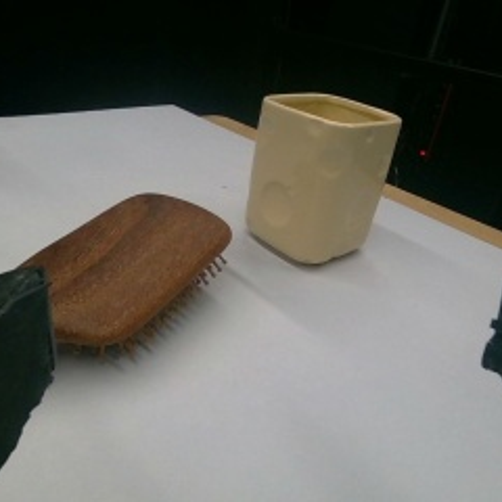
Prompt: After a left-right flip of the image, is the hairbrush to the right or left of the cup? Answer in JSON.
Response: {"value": "right"}

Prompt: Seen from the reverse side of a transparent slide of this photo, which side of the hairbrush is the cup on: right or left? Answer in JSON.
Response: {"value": "left"}

